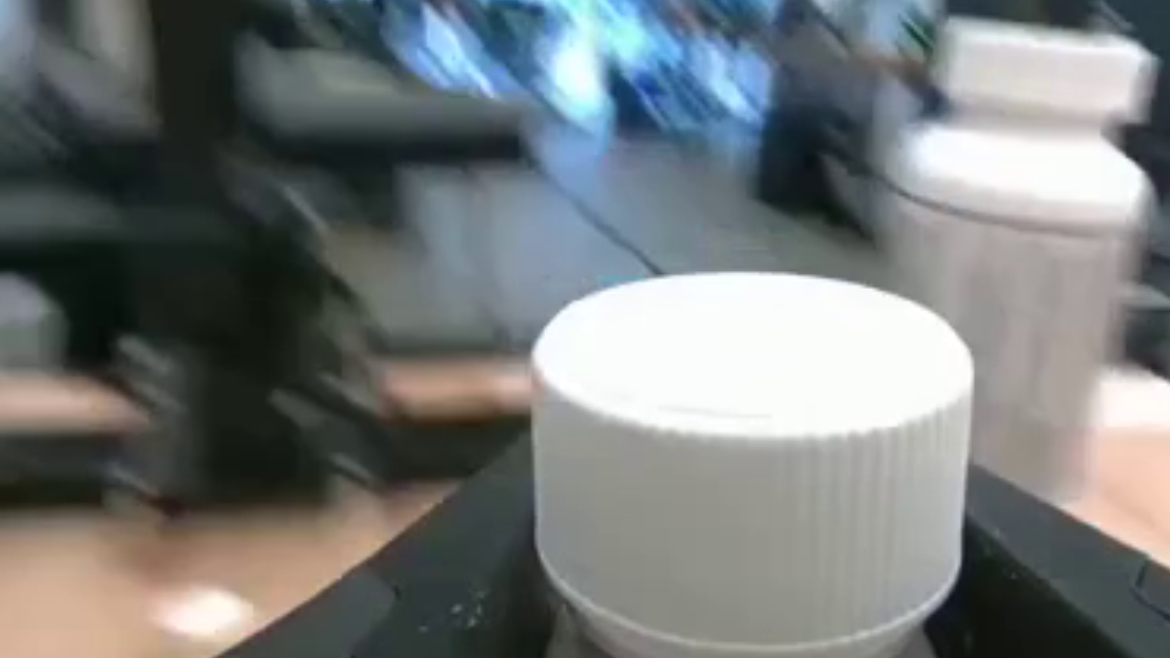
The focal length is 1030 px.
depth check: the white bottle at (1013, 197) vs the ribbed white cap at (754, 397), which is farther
the white bottle

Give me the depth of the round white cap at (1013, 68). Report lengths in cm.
26.3 cm

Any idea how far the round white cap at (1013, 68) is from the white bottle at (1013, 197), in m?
0.034 m

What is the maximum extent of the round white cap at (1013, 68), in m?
0.055 m

